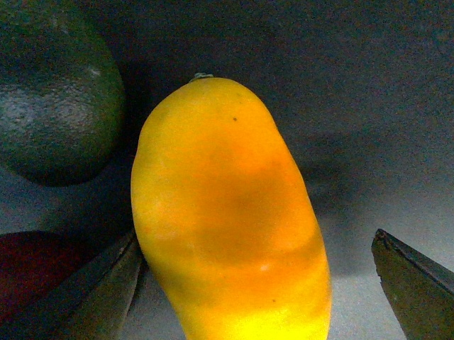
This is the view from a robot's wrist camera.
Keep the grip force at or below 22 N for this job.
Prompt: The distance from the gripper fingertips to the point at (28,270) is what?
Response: About 71 millimeters.

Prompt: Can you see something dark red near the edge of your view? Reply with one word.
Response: Yes

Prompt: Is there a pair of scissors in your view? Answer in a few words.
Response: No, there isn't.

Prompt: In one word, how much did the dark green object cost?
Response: Unknown

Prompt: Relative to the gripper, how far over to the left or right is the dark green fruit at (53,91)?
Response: 63 millimeters left.

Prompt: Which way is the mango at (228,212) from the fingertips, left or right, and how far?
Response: 8 millimeters left.

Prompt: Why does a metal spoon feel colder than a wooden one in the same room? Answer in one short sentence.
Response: Metal conducts heat away from the hand faster than wood does.

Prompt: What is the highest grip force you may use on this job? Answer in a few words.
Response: 22 N

